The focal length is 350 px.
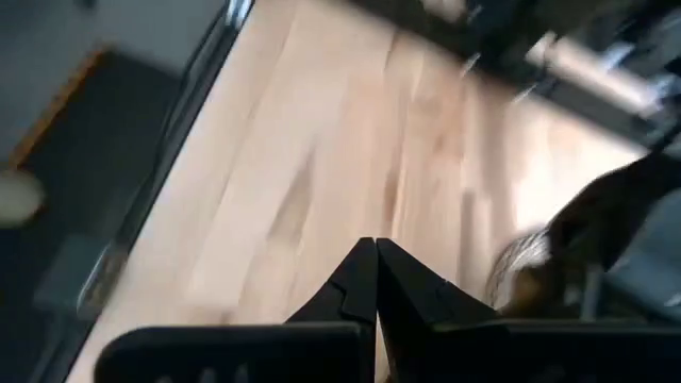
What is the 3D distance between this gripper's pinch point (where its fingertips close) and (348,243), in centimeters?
24.3

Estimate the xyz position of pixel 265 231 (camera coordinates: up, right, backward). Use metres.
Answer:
(-0.037, -0.077, -0.325)

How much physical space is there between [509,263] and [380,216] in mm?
173

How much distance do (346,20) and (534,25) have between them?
10.37 inches

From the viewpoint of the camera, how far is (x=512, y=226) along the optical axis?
1.434 feet

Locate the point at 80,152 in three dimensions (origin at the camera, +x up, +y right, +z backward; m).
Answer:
(0.035, -0.235, -0.299)

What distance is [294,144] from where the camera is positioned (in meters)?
0.373

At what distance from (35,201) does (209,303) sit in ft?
0.524

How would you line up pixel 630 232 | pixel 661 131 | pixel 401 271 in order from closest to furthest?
pixel 401 271
pixel 630 232
pixel 661 131

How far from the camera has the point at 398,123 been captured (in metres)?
0.437

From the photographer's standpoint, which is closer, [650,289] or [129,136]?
[650,289]

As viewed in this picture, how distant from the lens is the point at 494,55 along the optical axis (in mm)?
549

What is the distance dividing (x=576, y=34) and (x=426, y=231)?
317mm

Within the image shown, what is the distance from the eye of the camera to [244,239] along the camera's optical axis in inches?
12.38

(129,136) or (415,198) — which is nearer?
(129,136)

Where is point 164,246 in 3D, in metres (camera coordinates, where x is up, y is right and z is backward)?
(-0.046, -0.155, -0.289)

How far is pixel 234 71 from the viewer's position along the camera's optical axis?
38.2cm

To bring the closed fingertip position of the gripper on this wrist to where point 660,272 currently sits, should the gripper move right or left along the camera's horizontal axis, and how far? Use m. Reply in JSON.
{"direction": "right", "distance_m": 0.164}

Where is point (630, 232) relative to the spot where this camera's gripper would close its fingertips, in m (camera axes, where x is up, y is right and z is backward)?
(-0.004, 0.146, -0.079)

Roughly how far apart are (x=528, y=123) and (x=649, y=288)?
0.391 metres

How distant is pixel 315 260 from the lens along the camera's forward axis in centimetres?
33.1

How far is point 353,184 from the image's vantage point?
1.246 feet

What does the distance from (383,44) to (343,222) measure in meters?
0.281

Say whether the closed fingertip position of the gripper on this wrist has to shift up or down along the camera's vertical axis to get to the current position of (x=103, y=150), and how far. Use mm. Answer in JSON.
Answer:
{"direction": "up", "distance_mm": 56}

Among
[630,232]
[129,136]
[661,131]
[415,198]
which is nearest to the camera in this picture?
[630,232]

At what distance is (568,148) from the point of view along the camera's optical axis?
1.781ft

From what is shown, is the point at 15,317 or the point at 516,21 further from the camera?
the point at 516,21
